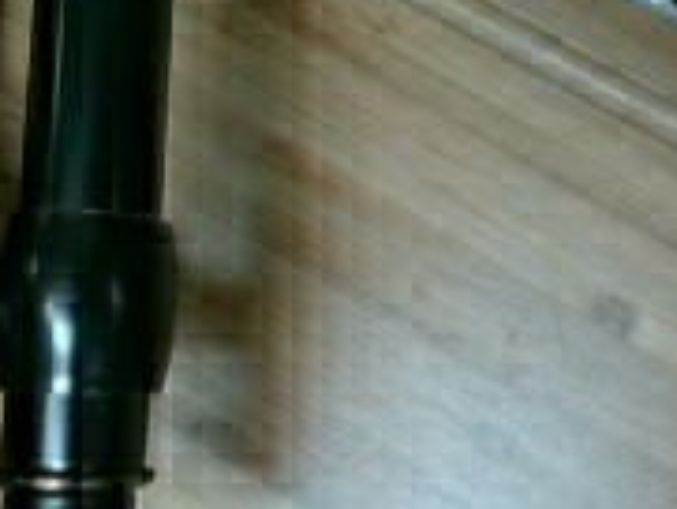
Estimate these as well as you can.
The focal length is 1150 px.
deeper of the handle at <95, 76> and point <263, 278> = Point <263, 278>.
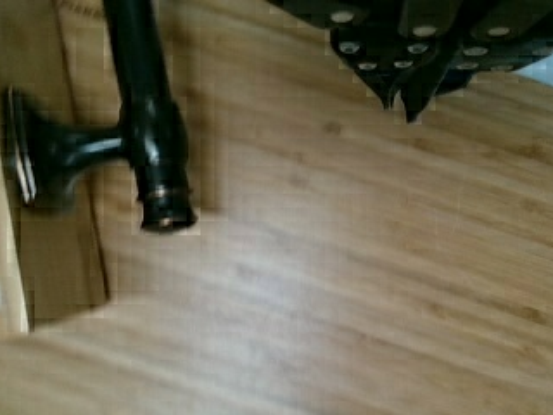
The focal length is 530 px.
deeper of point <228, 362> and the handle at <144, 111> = Point <228, 362>.
